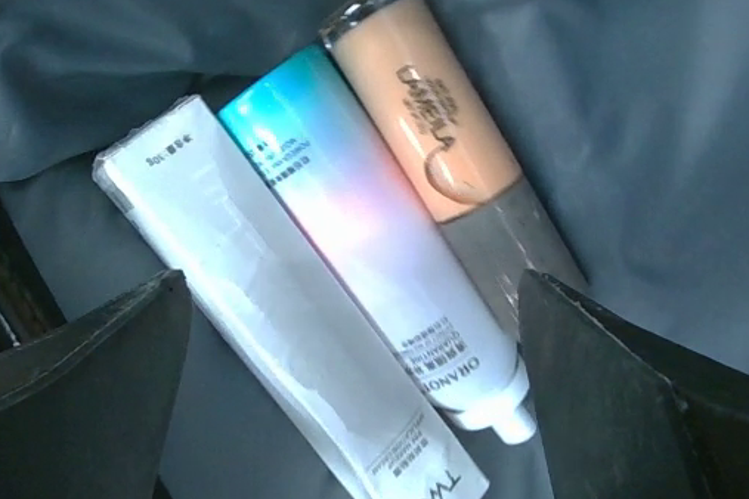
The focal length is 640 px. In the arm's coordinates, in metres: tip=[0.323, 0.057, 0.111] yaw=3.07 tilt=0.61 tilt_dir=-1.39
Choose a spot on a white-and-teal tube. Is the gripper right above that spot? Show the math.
White-and-teal tube: at (368, 262)
Going straight down, the gripper lands at: (362, 228)
Gap right in the picture ≈ 0.002 m
Gap up in the picture ≈ -0.011 m
Picture right, in the arm's axes = (cos(yaw), sin(yaw)) = (cos(3.07), sin(3.07)) = (-0.997, 0.072)
Picture up, in the arm's axes = (-sin(yaw), cos(yaw)) = (-0.072, -0.997)
Move = gap right · picture right + gap up · picture up = 0.002 · (-0.997, 0.072) + (-0.011) · (-0.072, -0.997) = (-0.001, 0.011) m
Target = tip + move = (0.323, 0.057) + (-0.001, 0.011) = (0.322, 0.068) m
Distance to move = √((-0.001)² + 0.011²) = 0.011 m
Lined up (within 0.02 m)? 0.011 < 0.02, so yes
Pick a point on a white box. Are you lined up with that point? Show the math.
White box: at (279, 335)
Going straight down, the gripper lands at: (362, 228)
Gap right in the picture ≈ -0.022 m
Gap up in the picture ≈ -0.029 m
Picture right, in the arm's axes = (cos(yaw), sin(yaw)) = (cos(3.07), sin(3.07)) = (-0.997, 0.072)
Picture up, in the arm's axes = (-sin(yaw), cos(yaw)) = (-0.072, -0.997)
Move = gap right · picture right + gap up · picture up = -0.022 · (-0.997, 0.072) + (-0.029) · (-0.072, -0.997) = (0.024, 0.027) m
Target = tip + move = (0.323, 0.057) + (0.024, 0.027) = (0.347, 0.084) m
Distance to move = √(0.024² + 0.027²) = 0.036 m
Lined up (within 0.02 m)? 0.036 ≥ 0.02, so no
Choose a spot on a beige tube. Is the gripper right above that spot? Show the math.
Beige tube: at (427, 129)
Going straight down, the gripper lands at: (362, 228)
Gap right in the picture ≈ 0.019 m
Gap up in the picture ≈ 0.030 m
Picture right, in the arm's axes = (cos(yaw), sin(yaw)) = (cos(3.07), sin(3.07)) = (-0.997, 0.072)
Picture up, in the arm's axes = (-sin(yaw), cos(yaw)) = (-0.072, -0.997)
Move = gap right · picture right + gap up · picture up = 0.019 · (-0.997, 0.072) + 0.030 · (-0.072, -0.997) = (-0.021, -0.029) m
Target = tip + move = (0.323, 0.057) + (-0.021, -0.029) = (0.302, 0.028) m
Distance to move = √((-0.021)² + (-0.029)²) = 0.036 m
Lined up (within 0.02 m)? 0.036 ≥ 0.02, so no
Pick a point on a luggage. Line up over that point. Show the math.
Luggage: at (678, 129)
Going straight down, the gripper lands at: (362, 228)
Gap right in the picture ≈ 0.093 m
Gap up in the picture ≈ 0.029 m
Picture right, in the arm's axes = (cos(yaw), sin(yaw)) = (cos(3.07), sin(3.07)) = (-0.997, 0.072)
Picture up, in the arm's axes = (-sin(yaw), cos(yaw)) = (-0.072, -0.997)
Move = gap right · picture right + gap up · picture up = 0.093 · (-0.997, 0.072) + 0.029 · (-0.072, -0.997) = (-0.095, -0.022) m
Target = tip + move = (0.323, 0.057) + (-0.095, -0.022) = (0.228, 0.035) m
Distance to move = √((-0.095)² + (-0.022)²) = 0.098 m
Lined up to begin with (within 0.02 m)? 0.098 ≥ 0.02, so no
